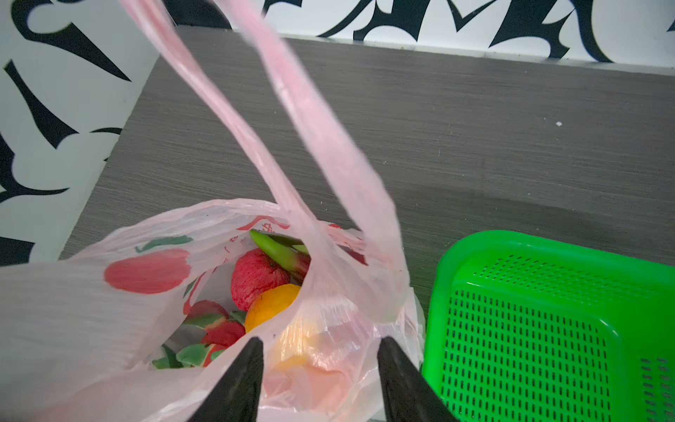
**Question:** depth of the magenta dragon fruit at 257,278
(A) 63.0 cm (B) 15.3 cm (C) 39.3 cm (D) 24.5 cm
**Answer:** (D)

**Question:** Which direction, left or right, aligns the end effector with the green perforated basket at 547,328?
(A) right (B) left
**Answer:** (A)

**Question:** Lateral shift needed to align the end effector with the magenta dragon fruit at 257,278?
(A) 7.5 cm right (B) 7.5 cm left
**Answer:** (B)

**Question:** By how much should the gripper move forward to bring its tips level with the green perforated basket at 547,328?
(A) 6.2 cm (B) 12.8 cm
**Answer:** (B)

